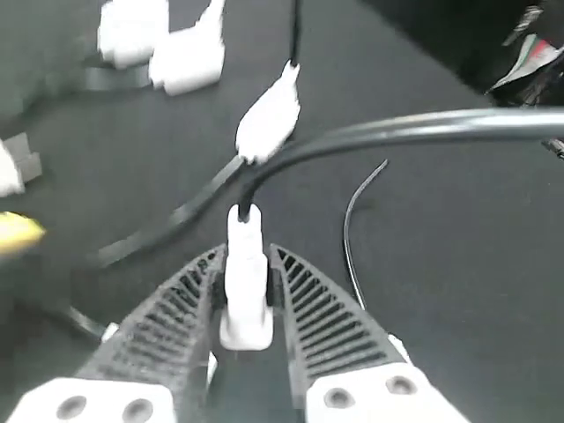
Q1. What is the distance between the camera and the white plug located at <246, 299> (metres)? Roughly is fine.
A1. Estimated at 0.12 metres.

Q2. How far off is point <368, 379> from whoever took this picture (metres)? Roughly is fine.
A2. Depth: 0.08 metres.

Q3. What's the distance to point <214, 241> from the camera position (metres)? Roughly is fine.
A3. Roughly 0.27 metres from the viewpoint.

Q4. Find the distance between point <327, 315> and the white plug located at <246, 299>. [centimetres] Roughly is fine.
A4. roughly 3 centimetres

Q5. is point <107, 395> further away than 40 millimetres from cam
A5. Yes.

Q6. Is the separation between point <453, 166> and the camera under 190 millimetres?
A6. No.

